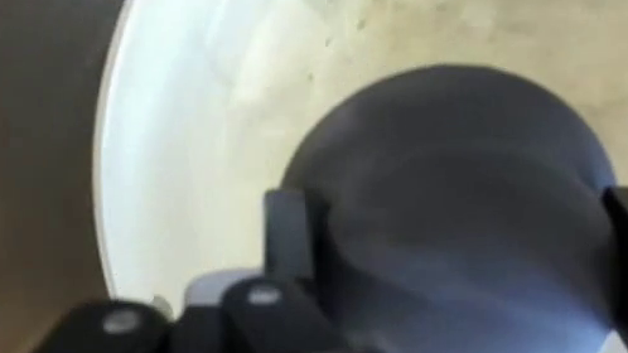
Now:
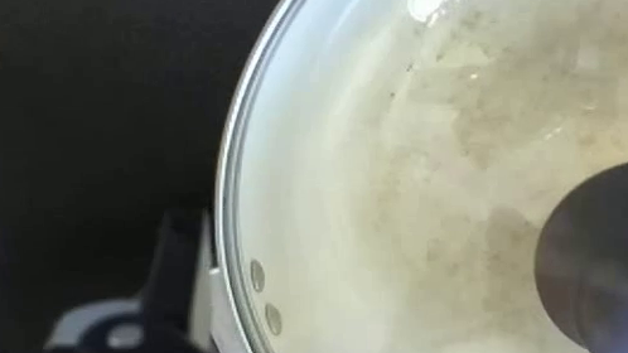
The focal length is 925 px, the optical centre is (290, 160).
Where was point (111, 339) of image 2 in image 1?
on the gripper
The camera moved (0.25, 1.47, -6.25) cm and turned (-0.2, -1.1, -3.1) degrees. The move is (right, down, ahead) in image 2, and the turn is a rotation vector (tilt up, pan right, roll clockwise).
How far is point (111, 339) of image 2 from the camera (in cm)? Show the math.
Same point in image 1: it moves with the camera, so can't triangulate
Depth ≈ 11.4 cm
